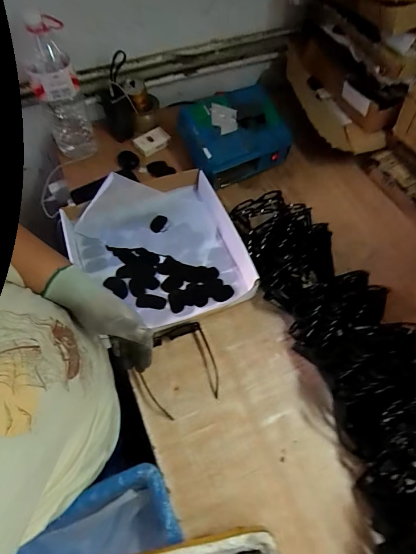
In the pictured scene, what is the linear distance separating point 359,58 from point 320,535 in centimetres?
95.9

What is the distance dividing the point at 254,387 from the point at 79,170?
2.390ft

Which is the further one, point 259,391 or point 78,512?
point 259,391

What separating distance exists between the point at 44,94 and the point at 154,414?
0.712m

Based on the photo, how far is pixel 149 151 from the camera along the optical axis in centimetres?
93.9

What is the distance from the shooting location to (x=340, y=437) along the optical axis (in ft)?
2.102

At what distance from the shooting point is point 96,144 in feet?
3.093

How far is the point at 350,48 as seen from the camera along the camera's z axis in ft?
2.642

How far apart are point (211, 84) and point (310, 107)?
28.7 centimetres

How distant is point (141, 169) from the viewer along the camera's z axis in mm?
929

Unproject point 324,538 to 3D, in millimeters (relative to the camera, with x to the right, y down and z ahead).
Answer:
(188, 424, 578)

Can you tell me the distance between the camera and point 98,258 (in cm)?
78.7

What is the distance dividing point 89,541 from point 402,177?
1.029 metres

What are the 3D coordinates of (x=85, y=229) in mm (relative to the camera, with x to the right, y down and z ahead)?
(-283, -110, 814)

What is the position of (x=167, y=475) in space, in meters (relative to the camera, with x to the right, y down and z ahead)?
(-0.070, 0.340, 0.610)

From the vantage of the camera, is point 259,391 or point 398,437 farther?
point 259,391

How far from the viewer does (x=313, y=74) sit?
964 mm

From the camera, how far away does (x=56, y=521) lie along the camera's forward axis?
563mm

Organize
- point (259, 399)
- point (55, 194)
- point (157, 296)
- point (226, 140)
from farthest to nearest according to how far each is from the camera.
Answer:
1. point (55, 194)
2. point (226, 140)
3. point (157, 296)
4. point (259, 399)

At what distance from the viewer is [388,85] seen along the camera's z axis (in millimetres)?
780

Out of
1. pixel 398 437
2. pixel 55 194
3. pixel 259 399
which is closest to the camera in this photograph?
pixel 398 437

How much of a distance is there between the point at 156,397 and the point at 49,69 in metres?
0.720

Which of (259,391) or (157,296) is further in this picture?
(157,296)
